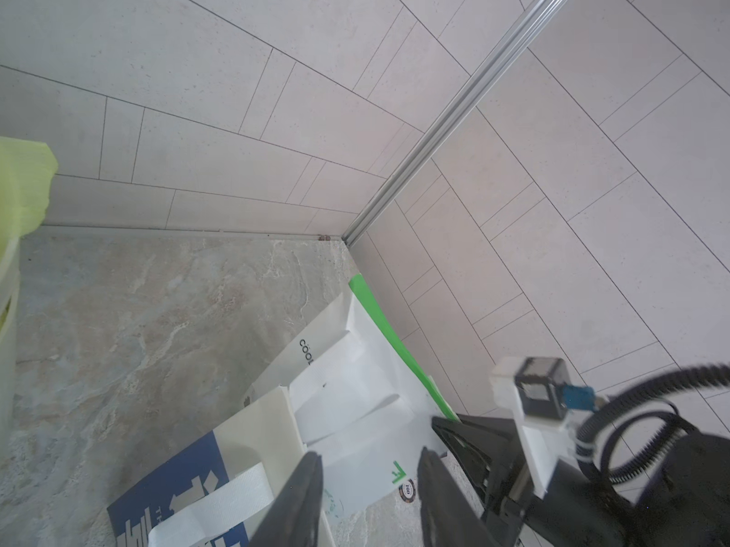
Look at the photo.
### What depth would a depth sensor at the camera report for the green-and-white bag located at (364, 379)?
~327 mm

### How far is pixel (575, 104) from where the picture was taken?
~538 mm

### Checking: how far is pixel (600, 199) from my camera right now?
~520 mm

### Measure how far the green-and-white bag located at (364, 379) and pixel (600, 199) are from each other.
~503 mm

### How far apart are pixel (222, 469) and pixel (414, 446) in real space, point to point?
~191 mm

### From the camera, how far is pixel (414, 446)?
~325 mm

